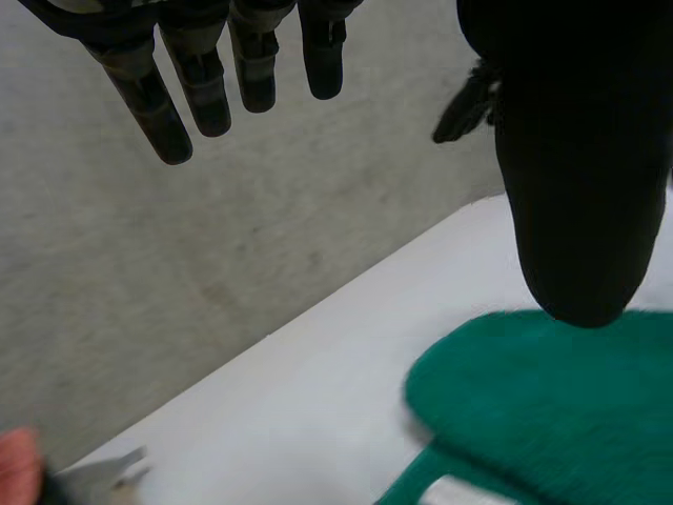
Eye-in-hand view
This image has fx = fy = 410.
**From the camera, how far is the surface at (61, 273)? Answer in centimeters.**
55.3 centimeters

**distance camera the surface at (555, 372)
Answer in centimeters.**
31.1 centimeters

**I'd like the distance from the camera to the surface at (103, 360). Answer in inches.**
22.7 inches

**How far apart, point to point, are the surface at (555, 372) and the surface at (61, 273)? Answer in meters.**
0.594 meters

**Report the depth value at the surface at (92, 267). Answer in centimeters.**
57.2 centimeters

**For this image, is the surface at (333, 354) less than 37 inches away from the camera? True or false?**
True

